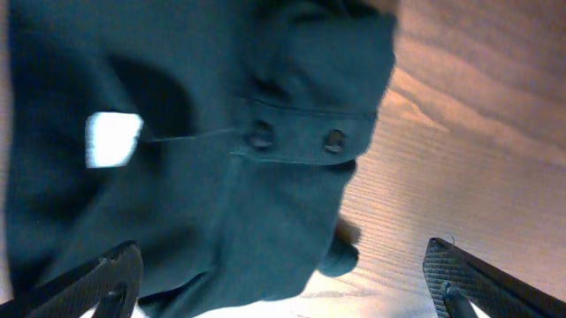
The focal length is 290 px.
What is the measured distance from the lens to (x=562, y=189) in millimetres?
247

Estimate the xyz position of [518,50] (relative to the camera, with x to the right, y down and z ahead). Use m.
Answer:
(0.166, -0.074, 0.198)

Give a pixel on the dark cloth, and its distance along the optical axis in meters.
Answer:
[195,177], 0.208 meters

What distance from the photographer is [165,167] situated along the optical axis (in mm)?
205

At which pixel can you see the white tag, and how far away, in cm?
(113, 140), 20.2 cm

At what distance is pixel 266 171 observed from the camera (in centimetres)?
20.4

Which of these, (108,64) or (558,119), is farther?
(558,119)

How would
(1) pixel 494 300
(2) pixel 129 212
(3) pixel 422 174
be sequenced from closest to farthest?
(1) pixel 494 300 < (2) pixel 129 212 < (3) pixel 422 174

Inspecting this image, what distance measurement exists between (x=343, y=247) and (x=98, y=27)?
0.25 m

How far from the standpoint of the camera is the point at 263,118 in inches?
7.39

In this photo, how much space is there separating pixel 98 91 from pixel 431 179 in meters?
0.26

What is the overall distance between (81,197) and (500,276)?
239 millimetres

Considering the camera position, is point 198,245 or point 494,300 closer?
point 494,300

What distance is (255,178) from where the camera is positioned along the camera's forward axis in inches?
8.13

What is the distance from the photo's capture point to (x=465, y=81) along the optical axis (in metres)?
0.21

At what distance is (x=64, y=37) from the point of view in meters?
0.18

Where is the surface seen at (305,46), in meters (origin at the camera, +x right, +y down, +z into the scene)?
(0.015, -0.066, 0.170)

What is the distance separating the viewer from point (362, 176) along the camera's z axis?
0.782 feet

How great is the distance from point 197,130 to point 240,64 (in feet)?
0.18
